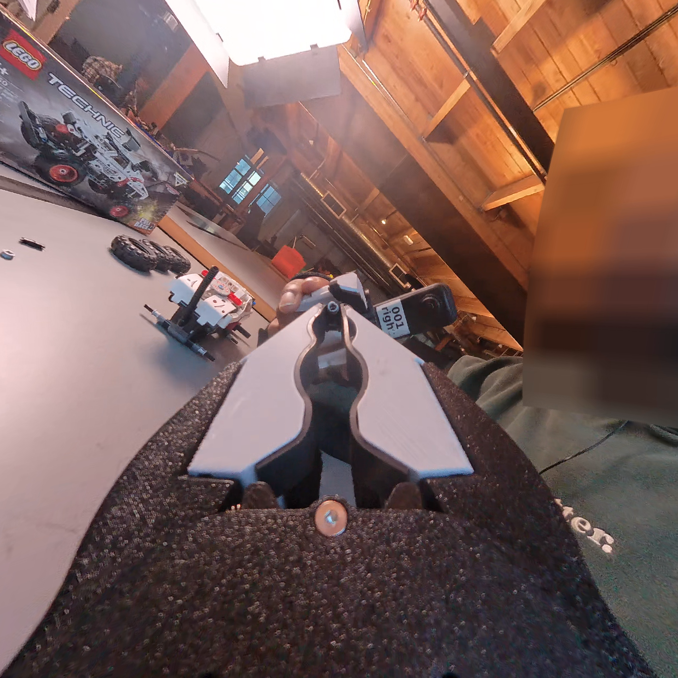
camera range to the half-built truck at (210, 308) (centimetres)	29.2
the box at (84, 139) camera depth (centimetres)	38.8
nearer the camera, the small peg at (332, 305) or the desk at (73, 385)	small peg
